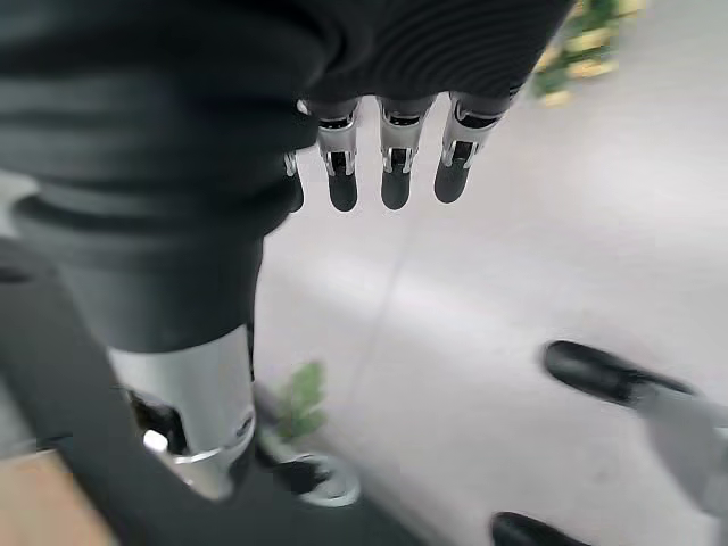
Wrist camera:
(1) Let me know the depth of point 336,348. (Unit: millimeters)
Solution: The camera sees point 336,348 at a depth of 718 mm.
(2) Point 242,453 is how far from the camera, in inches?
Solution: Point 242,453 lies at roughly 3.6 in from the camera.
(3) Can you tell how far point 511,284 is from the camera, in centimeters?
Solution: Point 511,284 has a depth from the camera of 57.9 cm.
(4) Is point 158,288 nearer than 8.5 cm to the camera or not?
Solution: Yes
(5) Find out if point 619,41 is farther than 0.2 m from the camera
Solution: Yes
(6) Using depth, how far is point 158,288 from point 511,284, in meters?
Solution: The Euclidean distance from point 158,288 to point 511,284 measures 0.600 m.
